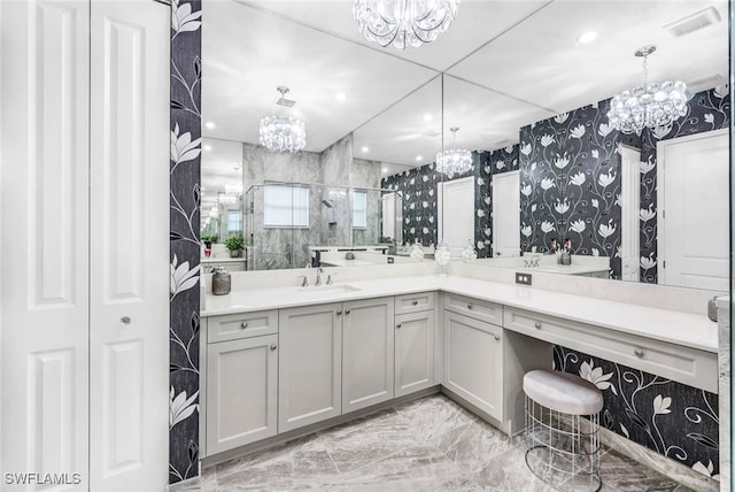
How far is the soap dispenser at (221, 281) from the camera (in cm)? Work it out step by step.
Edges: (221, 267), (221, 295)
True size ≈ 18.5 cm
Size in pixels = 295 − 267 = 28 px
Focal length ≈ 310 px
Depth = focal length × true size ÷ size in pixels = 310 × 18.5 ÷ 28 = 204.8 cm
